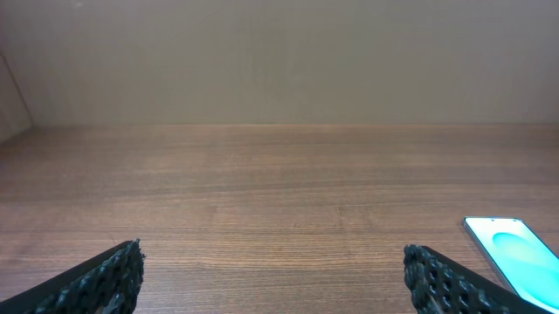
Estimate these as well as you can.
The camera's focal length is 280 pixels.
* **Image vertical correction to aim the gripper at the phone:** down
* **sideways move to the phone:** right: 258 mm
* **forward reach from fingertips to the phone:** 149 mm
